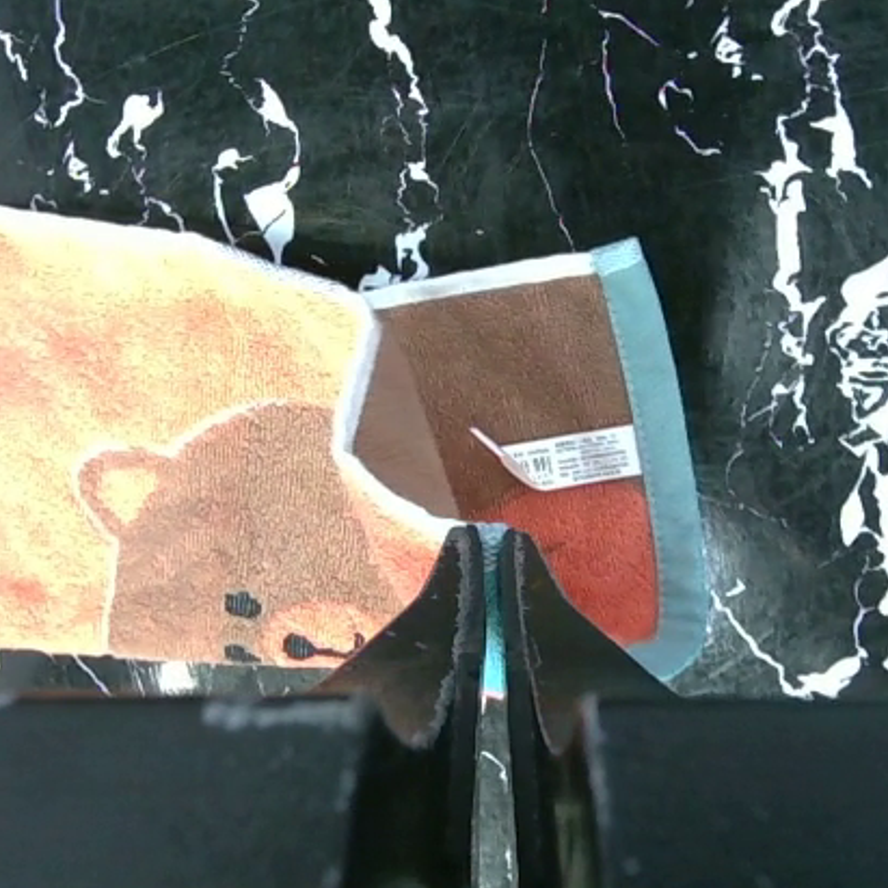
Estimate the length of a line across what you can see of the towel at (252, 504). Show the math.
Real span ~ 13.0 cm
Opposite edges: (248, 255), (256, 664)
Span in the image = sqrt((256 - 248)**2 + (664 - 255)**2) = 409 px
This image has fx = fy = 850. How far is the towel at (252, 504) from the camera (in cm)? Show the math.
Depth = focal length * real span / span in the image = 850 * 13.0 / 409 = 27.0 cm
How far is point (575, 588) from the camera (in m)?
0.253
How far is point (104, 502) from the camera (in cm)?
27.3
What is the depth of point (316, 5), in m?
0.230
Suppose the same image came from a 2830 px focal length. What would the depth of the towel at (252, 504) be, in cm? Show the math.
Depth = focal length * real span / span in the image = 2830 * 13.0 / 409 = 90.0 cm
